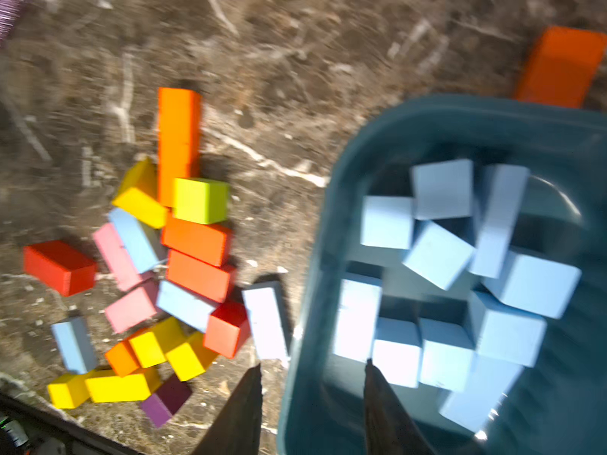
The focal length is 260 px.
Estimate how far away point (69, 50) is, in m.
0.236
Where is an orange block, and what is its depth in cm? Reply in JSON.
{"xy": [566, 57], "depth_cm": 13.8}
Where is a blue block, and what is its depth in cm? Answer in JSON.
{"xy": [70, 330], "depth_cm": 28.4}
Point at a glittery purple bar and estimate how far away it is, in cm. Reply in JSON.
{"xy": [164, 403], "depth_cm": 24.9}
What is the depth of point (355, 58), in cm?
17.7
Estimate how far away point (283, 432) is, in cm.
16.7
